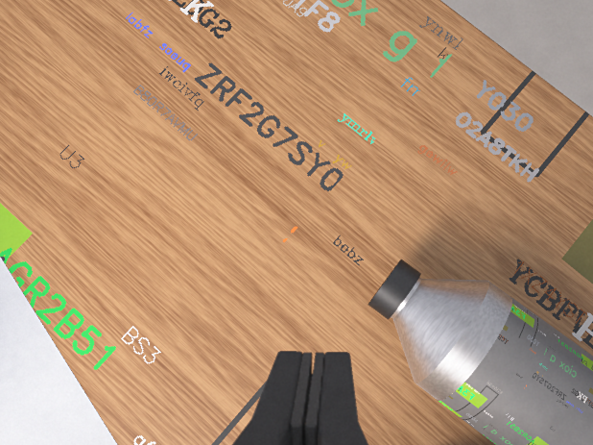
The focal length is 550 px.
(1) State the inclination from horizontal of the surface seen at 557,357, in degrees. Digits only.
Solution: 31
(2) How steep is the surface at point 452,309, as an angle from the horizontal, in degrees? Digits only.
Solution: 37
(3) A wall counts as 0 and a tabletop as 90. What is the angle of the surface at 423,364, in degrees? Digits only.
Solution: 30
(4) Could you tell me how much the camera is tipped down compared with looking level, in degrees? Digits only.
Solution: 78
